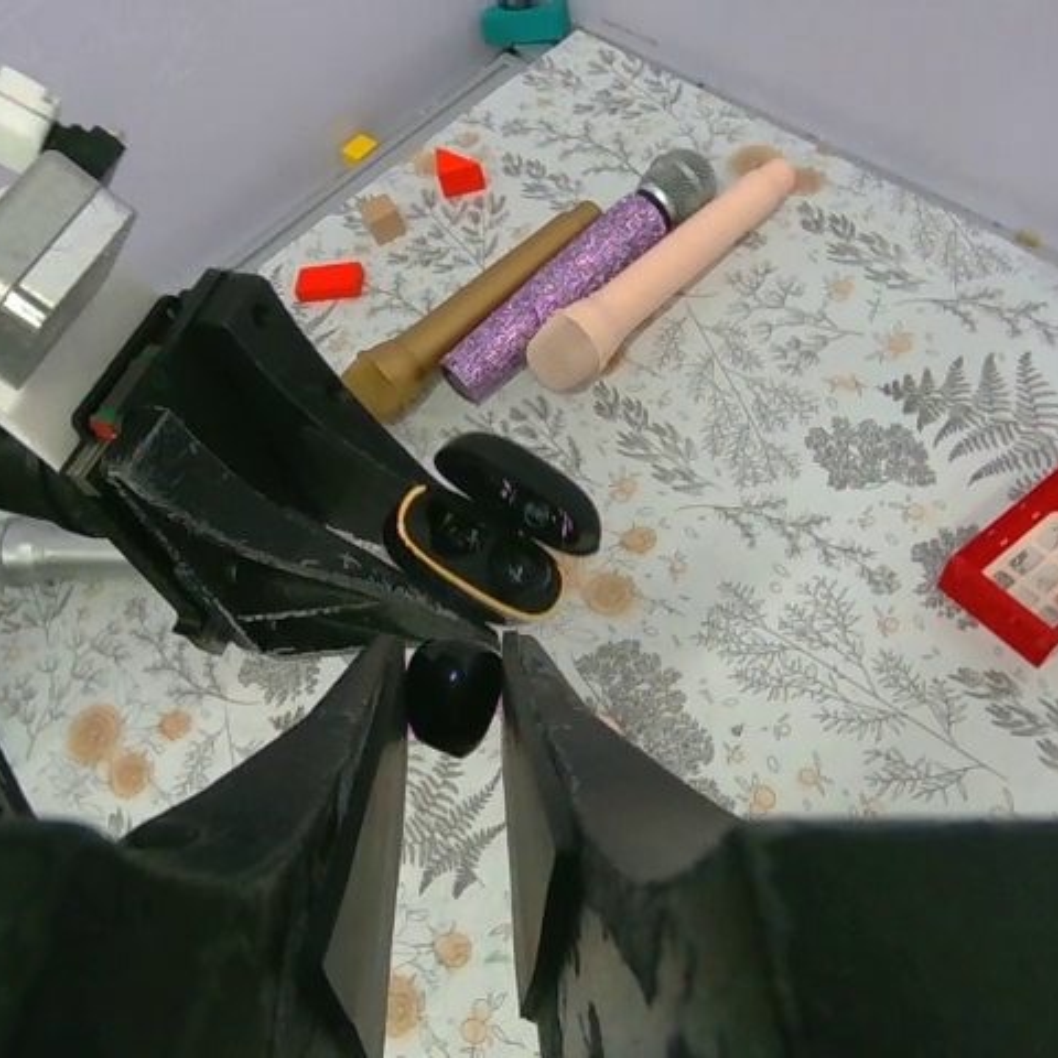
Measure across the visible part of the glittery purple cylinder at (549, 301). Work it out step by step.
Physical size ≈ 19.1 cm
Edge pixels: (453, 390), (655, 205)
Size in the image = √((655 − 453)² + (390 − 205)²) = 274 px
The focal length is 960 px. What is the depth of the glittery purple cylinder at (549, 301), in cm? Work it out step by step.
Distance = focal length × physical size ÷ size in the image = 960 × 19.1 ÷ 274 = 66.9 cm
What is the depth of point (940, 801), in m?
0.464
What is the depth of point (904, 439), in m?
0.562
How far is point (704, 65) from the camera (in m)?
0.750
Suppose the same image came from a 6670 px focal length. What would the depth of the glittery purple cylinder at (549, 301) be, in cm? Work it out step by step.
Distance = focal length × physical size ÷ size in the image = 6670 × 19.1 ÷ 274 = 465.0 cm
